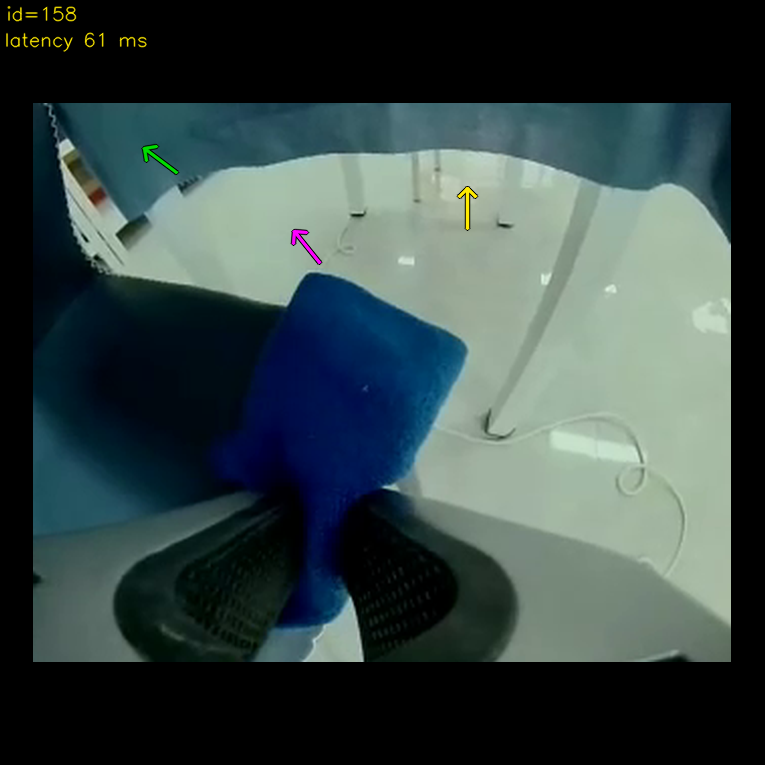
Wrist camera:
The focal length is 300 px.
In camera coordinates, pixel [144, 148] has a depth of 18.6cm.
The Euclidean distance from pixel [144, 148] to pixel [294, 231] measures 84.2cm.
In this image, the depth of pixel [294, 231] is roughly 96.5cm.
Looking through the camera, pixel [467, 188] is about 100.8cm away.
